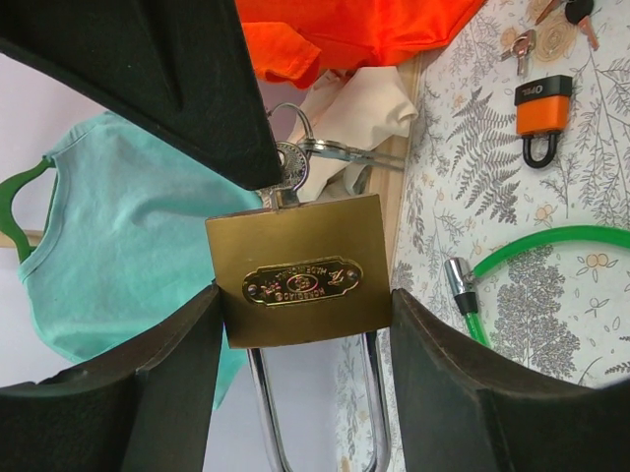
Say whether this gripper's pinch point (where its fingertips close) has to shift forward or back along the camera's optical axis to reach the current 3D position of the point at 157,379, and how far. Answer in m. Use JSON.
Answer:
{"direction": "back", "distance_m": 0.071}

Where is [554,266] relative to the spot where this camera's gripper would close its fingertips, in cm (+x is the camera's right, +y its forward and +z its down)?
(20.1, 19.9, 0.5)

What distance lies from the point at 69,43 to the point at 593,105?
360mm

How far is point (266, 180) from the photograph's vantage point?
133mm

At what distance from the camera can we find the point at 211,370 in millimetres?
119

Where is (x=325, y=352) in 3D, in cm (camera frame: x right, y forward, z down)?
(1.8, 73.6, 20.4)

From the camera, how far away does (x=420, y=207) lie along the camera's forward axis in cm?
52.9

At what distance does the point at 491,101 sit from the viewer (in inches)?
16.90

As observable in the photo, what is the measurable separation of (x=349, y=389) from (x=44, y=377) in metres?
0.444

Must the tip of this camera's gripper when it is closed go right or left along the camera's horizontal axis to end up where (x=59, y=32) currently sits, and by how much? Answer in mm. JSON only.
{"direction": "left", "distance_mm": 63}

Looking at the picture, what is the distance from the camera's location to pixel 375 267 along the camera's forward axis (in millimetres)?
136

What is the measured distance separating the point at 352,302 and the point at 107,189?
0.530 metres

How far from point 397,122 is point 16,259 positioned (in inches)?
22.06

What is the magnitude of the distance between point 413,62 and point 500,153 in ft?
0.659

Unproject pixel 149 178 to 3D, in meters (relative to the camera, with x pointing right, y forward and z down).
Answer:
(-0.240, 0.612, -0.083)

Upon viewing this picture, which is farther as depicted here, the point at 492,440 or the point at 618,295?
the point at 618,295

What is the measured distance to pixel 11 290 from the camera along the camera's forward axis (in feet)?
1.944

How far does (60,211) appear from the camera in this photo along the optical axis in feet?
1.698

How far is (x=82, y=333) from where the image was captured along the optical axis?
0.424 m

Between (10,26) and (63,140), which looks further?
(63,140)

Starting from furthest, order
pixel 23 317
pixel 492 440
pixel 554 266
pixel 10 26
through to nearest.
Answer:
pixel 23 317, pixel 554 266, pixel 10 26, pixel 492 440

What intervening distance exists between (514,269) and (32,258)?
1.631ft

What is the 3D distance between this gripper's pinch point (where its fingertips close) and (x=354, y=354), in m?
0.536

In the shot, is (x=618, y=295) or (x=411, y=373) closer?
(x=411, y=373)

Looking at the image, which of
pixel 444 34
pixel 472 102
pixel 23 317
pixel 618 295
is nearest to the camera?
pixel 618 295

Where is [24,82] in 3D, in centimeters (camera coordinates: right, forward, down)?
(-45.6, 65.9, -24.1)

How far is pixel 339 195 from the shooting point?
56.7 centimetres
